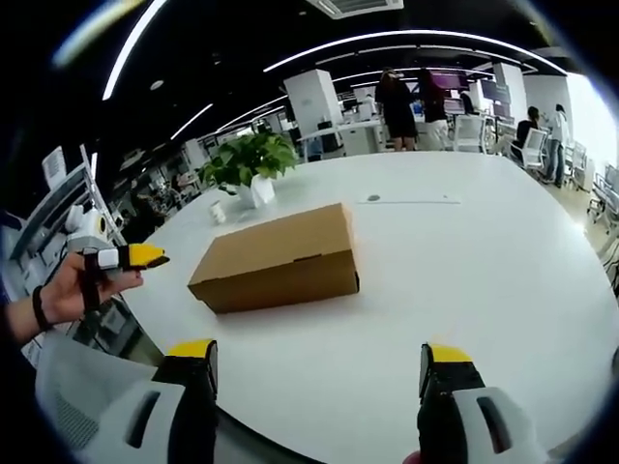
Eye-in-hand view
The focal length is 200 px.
### Work out how far the spot at [320, 102] is from the camera's viewpoint. Give it in m. Return JSON.
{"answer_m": 4.416}

### Distance from camera: which is greater, the spot at [147, 183] or the spot at [307, 358]? Return JSON.
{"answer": "spot at [147, 183]"}

### At what distance from the camera does the spot at [151, 295] appear? Give it in m. Return JSON.
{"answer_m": 0.502}

### Of the spot at [173, 167] and the spot at [441, 317], is the latter farther from the camera? Return JSON.
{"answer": false}

### Depth estimate for the spot at [403, 314], please. Give it in m. Return JSON.
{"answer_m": 0.262}

### Distance from the spot at [441, 317] to the spot at [147, 183]? Give it in m. Return JSON.
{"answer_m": 6.858}

### Measure the straight-line distance from the spot at [151, 295] to the spot at [173, 167]. Give it in m. Return JSON.
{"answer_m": 6.405}

